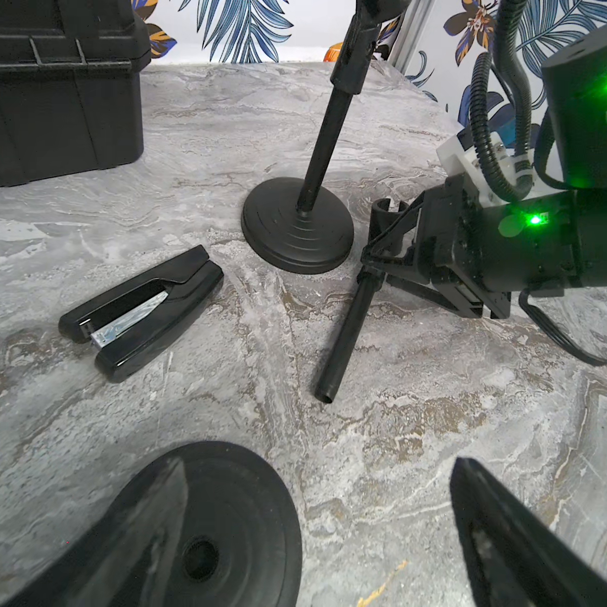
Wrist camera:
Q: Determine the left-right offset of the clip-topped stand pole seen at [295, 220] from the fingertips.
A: 24 millimeters left
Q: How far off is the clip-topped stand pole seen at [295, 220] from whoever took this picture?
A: ~328 millimeters
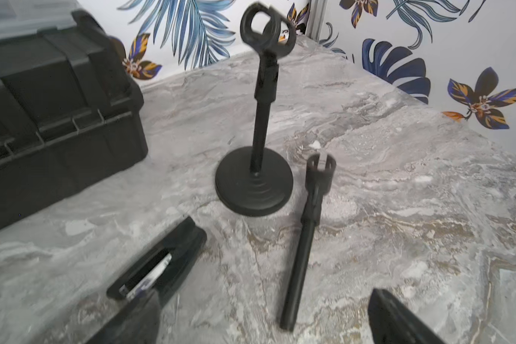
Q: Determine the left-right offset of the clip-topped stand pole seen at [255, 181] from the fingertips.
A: 16 millimeters left
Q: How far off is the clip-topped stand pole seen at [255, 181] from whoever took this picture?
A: ~355 millimeters
